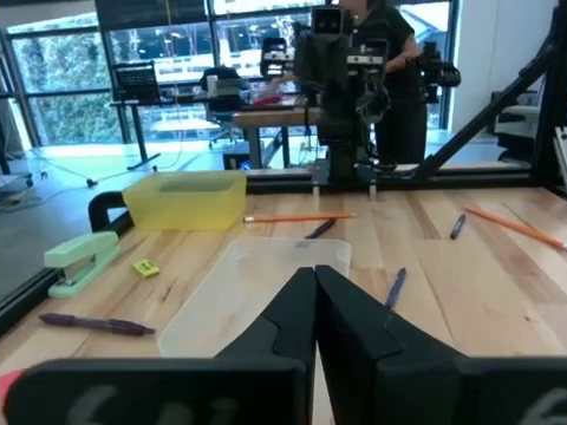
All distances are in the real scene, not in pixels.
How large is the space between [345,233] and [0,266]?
8.548 ft

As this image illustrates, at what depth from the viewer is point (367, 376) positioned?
0.062 m

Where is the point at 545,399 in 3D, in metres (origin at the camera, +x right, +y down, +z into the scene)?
(0.025, 0.018, 0.036)

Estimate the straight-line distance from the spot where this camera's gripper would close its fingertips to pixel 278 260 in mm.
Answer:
326

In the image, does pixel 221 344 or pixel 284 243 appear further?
pixel 284 243

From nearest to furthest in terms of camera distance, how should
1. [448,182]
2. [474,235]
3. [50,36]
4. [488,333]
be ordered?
1. [488,333]
2. [474,235]
3. [448,182]
4. [50,36]

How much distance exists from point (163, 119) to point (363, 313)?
4.685m

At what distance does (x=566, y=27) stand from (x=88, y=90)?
480.2cm

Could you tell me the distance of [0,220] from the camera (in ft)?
10.229

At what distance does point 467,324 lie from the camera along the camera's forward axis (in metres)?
0.361

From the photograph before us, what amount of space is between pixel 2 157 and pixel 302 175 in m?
4.142

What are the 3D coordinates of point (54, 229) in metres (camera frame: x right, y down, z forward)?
(-1.738, 0.130, 2.860)

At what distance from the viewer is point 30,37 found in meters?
4.227

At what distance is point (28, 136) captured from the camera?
4.548 meters

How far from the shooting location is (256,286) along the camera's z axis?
445 millimetres

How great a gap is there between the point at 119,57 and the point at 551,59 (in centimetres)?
448.0

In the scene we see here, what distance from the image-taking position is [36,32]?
421.1 centimetres

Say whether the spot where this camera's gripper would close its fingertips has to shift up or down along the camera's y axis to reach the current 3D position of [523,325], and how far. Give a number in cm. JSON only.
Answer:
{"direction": "down", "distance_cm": 8.5}

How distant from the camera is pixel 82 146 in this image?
4.649 meters

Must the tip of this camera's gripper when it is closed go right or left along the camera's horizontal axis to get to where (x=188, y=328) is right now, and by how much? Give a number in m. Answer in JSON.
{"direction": "left", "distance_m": 0.083}

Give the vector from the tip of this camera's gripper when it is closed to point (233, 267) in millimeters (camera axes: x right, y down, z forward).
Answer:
(-61, 37, 291)

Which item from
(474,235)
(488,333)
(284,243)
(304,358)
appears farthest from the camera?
(474,235)

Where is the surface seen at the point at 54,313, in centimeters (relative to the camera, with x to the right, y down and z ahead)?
(-24.6, 10.9, 40.3)

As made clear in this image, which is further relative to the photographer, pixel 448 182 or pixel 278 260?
pixel 448 182

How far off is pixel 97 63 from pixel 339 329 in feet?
16.426

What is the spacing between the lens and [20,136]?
4.414m

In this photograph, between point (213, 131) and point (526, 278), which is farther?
point (213, 131)
